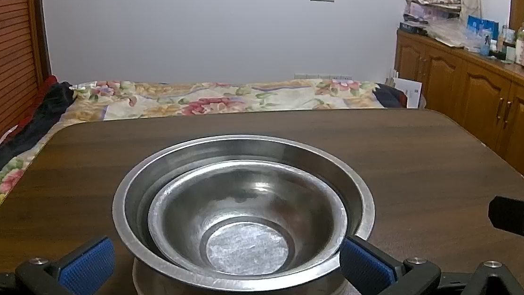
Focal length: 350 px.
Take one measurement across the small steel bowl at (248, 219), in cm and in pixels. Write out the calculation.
True size ~ 13.9 cm
Opposite edges: (148, 219), (346, 219)
Size in the image = 346 - 148 = 198 px
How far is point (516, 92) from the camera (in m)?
1.119
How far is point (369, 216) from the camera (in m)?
0.212
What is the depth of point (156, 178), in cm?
27.6
